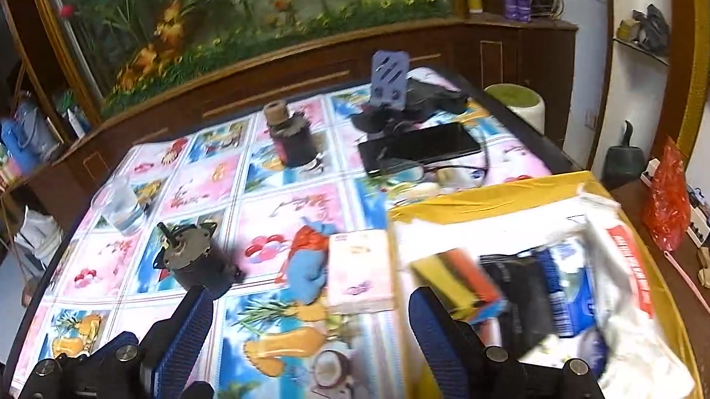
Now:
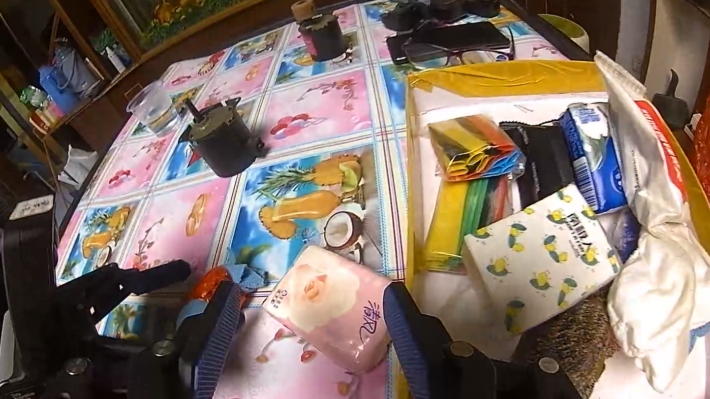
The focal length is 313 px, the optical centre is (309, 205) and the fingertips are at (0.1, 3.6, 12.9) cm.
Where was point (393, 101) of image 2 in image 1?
[370, 224]
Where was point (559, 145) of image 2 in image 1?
[538, 282]
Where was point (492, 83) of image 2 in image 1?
[470, 209]
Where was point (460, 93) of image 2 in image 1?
[439, 222]
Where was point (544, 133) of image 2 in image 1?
[523, 271]
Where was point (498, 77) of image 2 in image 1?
[476, 203]
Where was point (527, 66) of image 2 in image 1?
[503, 189]
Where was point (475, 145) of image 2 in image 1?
[462, 297]
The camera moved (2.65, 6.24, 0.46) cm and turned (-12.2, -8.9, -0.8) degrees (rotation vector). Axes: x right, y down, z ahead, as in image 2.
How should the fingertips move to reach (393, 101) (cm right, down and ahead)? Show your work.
Match in image 1: (370, 224)
Lens distortion: too large to triangulate
Estimated depth ≈ 30.8 cm
Right of the camera ≈ 8.9 cm
Down from the camera ≈ -11.0 cm
From the fingertips = (right, down, depth) − fingertips = (8.9, -11.0, 30.8) − (0.1, 3.6, 12.9) = (8.8, -14.6, 17.9) cm
Between the fingers? no
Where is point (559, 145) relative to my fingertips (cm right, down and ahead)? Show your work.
Match in image 1: (538, 282)
Lens distortion: too large to triangulate
Estimated depth ≈ 15.2 cm
Right of the camera ≈ 16.3 cm
Down from the camera ≈ -3.9 cm
From the fingertips = (right, down, depth) − fingertips = (16.3, -3.9, 15.2) − (0.1, 3.6, 12.9) = (16.2, -7.5, 2.3) cm
Between the fingers? no
